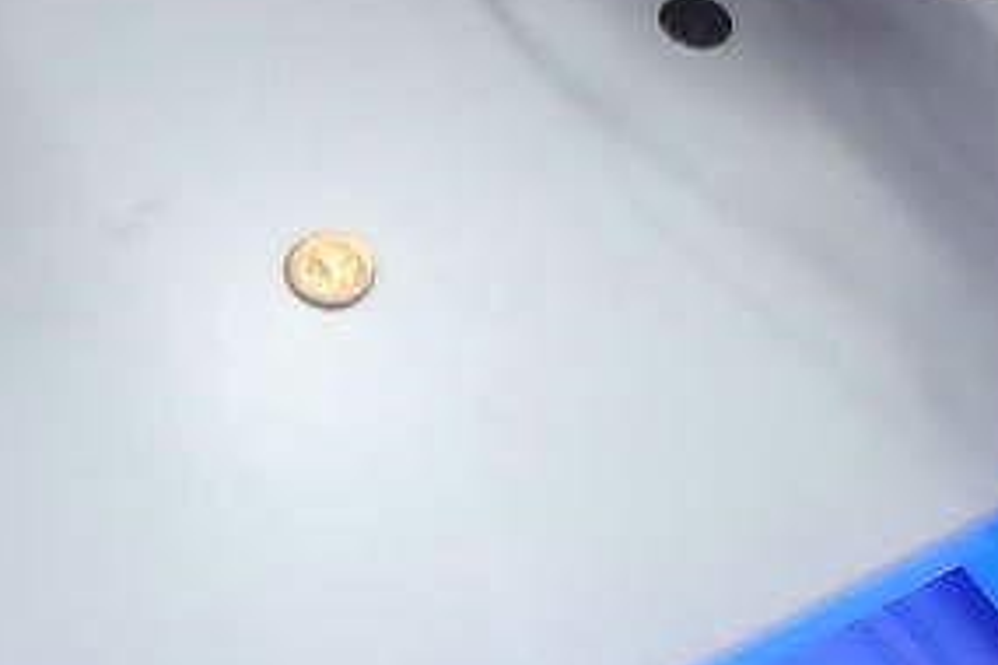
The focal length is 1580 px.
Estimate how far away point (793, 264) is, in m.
0.367
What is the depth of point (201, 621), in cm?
30.8
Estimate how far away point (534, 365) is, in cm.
34.6
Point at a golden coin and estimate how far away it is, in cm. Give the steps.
Pixel: (327, 267)
Edges: (285, 271), (376, 271)
Apparent span = 376 - 285 = 91 px
True span ≈ 2.0 cm
Depth = focal length · true span / apparent span = 1580 · 2.0 / 91 = 34.7 cm
